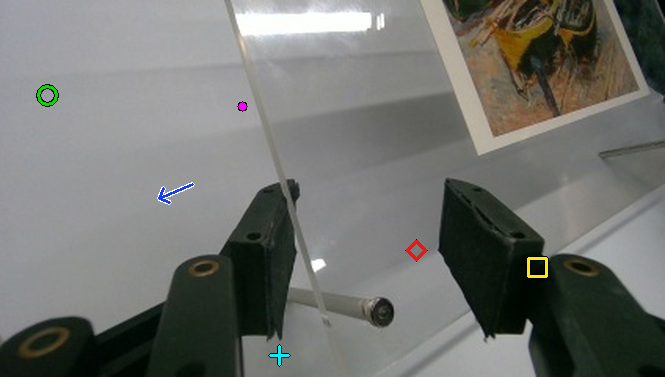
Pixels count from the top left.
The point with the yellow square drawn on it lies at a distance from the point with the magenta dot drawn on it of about 7.3 inches.
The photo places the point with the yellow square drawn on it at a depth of 2.8 inches.
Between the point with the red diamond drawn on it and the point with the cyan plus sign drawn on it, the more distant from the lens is the point with the red diamond drawn on it.
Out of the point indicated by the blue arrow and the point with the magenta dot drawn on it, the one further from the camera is the point with the magenta dot drawn on it.
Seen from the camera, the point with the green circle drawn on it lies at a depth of 7.0 inches.
